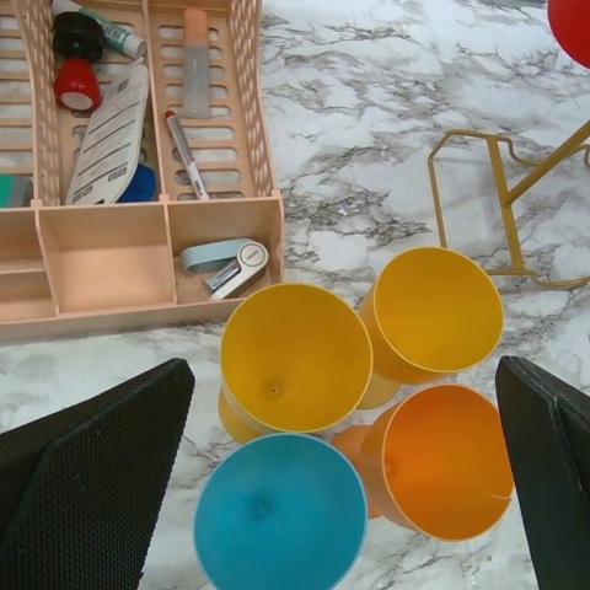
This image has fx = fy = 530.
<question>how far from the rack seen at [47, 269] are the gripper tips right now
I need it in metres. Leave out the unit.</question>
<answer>0.301</answer>
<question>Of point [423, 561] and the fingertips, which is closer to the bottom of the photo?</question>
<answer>point [423, 561]</answer>
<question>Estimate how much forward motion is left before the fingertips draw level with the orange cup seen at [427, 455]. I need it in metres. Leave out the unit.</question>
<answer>0.075</answer>
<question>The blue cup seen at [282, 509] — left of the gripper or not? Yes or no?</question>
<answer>yes</answer>
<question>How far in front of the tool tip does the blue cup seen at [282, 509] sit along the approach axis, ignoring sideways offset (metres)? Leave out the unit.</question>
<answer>0.038</answer>
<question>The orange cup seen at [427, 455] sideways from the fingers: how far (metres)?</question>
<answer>0.049 right</answer>
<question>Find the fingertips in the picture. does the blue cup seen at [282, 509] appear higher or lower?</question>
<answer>lower</answer>
